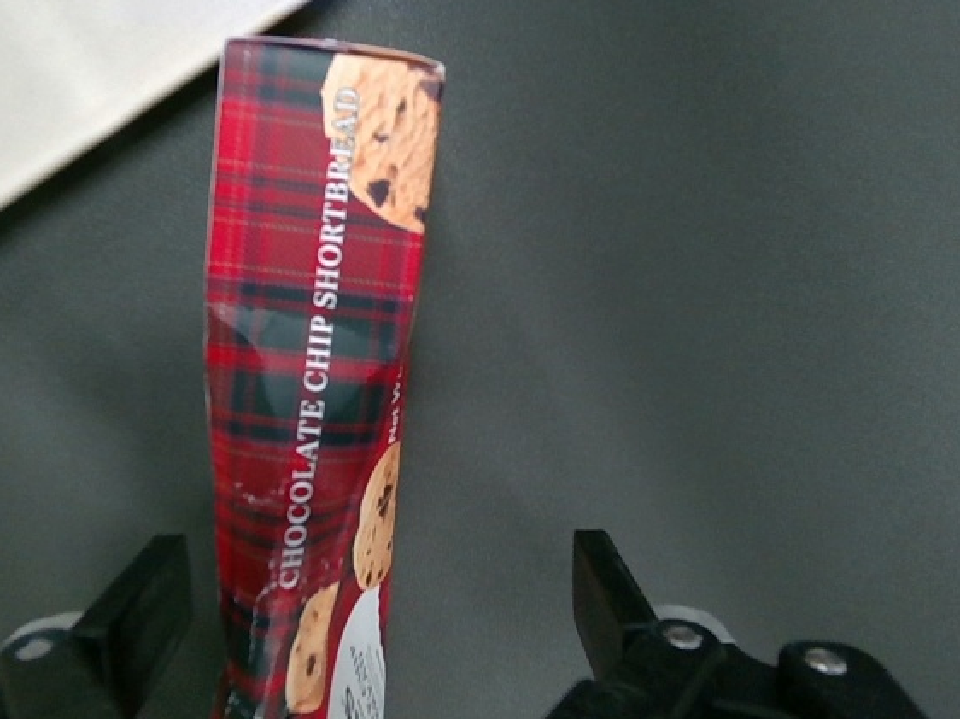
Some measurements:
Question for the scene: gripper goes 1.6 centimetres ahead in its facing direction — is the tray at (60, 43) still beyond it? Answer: yes
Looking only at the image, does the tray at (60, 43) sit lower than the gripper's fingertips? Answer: no
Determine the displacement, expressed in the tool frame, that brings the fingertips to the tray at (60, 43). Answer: left 8.8 centimetres, up 12.5 centimetres, forward 3.9 centimetres
